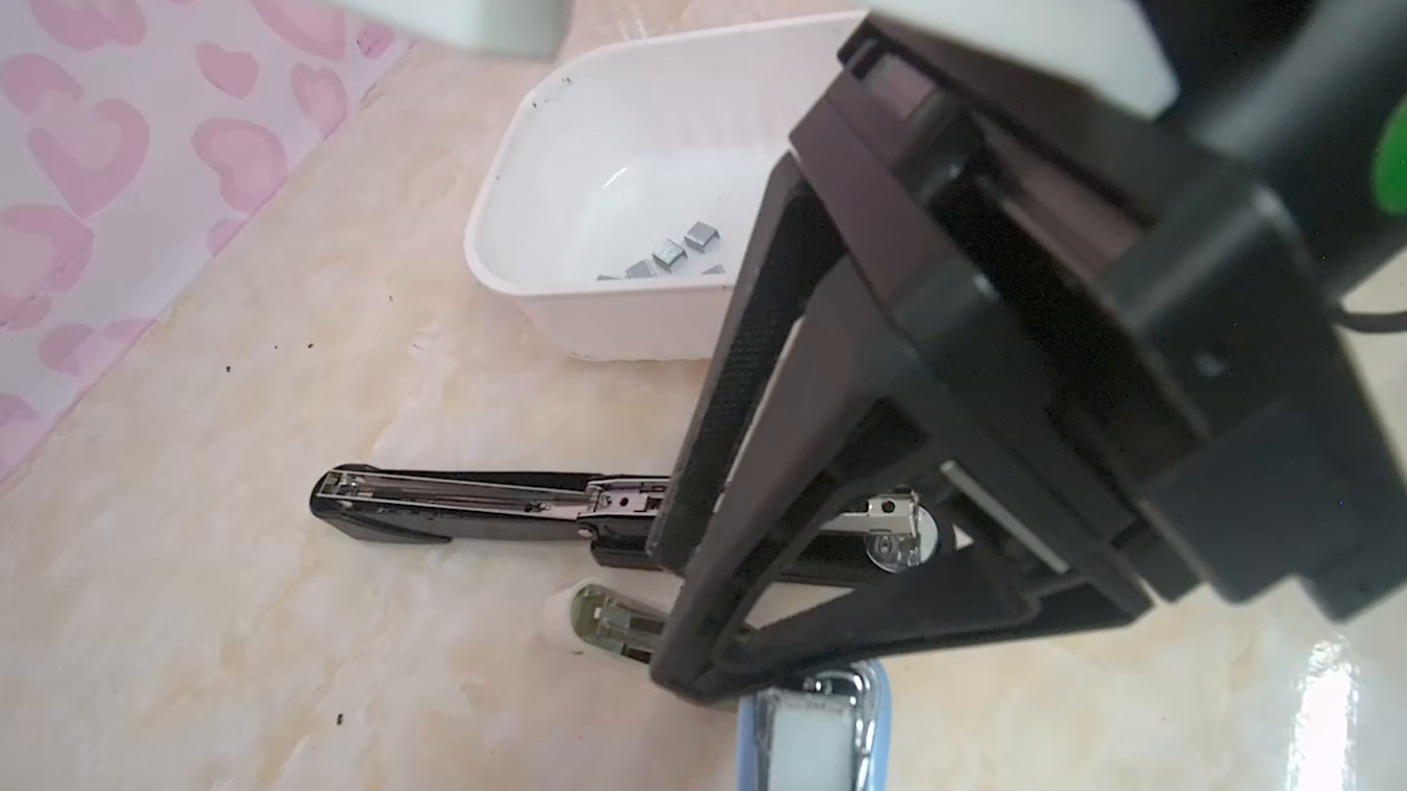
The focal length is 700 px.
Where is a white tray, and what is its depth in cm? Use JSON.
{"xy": [646, 141], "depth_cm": 41.0}
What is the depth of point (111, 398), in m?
0.430
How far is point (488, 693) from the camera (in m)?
0.289
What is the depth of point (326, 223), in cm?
47.0
